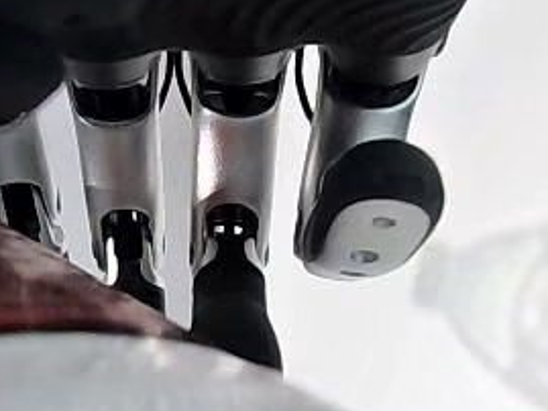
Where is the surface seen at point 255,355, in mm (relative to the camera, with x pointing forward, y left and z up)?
(124, 4, -31)

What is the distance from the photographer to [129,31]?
70 millimetres

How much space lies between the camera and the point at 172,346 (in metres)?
0.088

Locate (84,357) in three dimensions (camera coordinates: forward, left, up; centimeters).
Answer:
(7.8, 2.5, -2.0)

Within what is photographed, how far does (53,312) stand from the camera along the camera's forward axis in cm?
7.9

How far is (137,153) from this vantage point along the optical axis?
116 mm

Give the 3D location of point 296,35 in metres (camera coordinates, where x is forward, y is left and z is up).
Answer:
(0.071, -0.002, 0.019)

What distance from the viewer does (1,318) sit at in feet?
0.242

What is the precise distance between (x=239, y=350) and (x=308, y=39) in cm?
6.9

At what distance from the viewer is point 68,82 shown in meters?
0.097

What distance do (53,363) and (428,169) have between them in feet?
0.274

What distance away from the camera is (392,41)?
0.079 m

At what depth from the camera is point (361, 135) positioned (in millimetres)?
109

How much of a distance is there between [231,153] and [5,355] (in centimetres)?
6.0

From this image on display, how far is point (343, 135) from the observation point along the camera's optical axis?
0.110 metres
